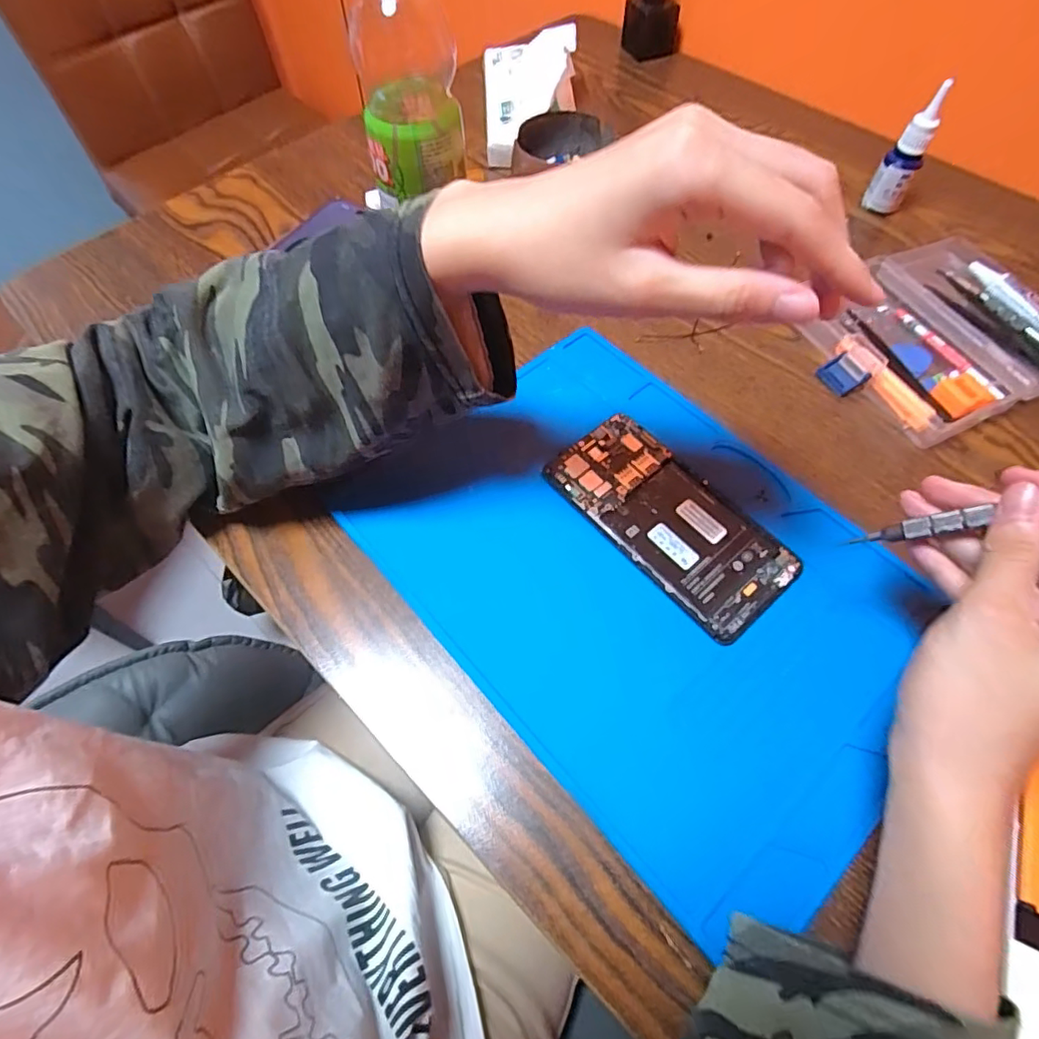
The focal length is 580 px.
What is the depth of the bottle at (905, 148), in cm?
46.9
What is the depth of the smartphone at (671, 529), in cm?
34.6
